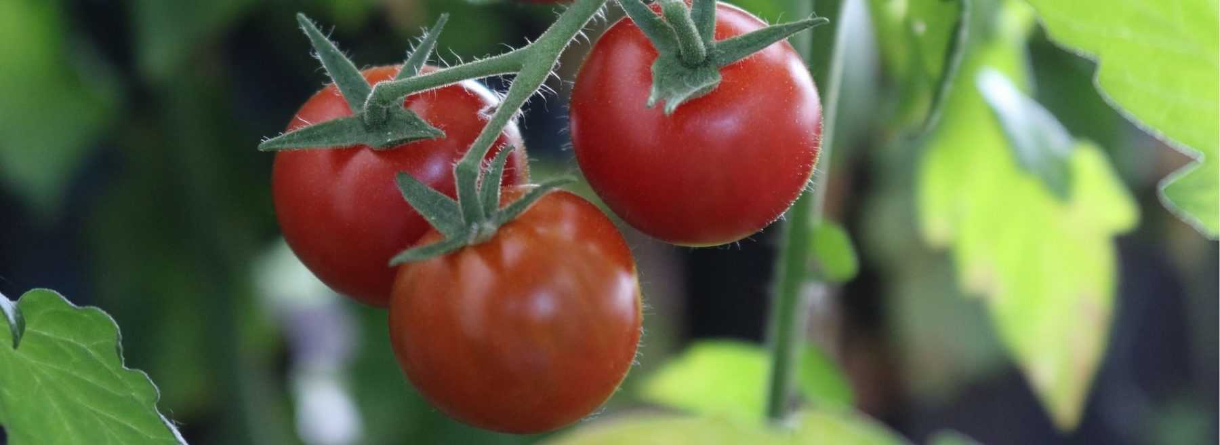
- Please report the distance between the lens and the ripe red tomato at (521, 321).
- Estimated at 19.8 cm.
- Please verify whether the lens is less than 40 cm from point (528, 217). True or false?
- True
- Let me check the distance from point (490, 359) to the ripe red tomato at (521, 321).
- Estimated: 0.5 cm.
- Tell me the distance from the camera to point (490, 359).
- About 19.9 cm.
- Please tell me the depth of point (481, 336) as seen from the camera.
- Looks like 19.8 cm.
- How far into the scene is point (686, 163), counting from the camera?
- That's 19.8 cm.
- Measure how far point (686, 163) and point (528, 217) are from each other.
- About 1.9 cm, straight-line.
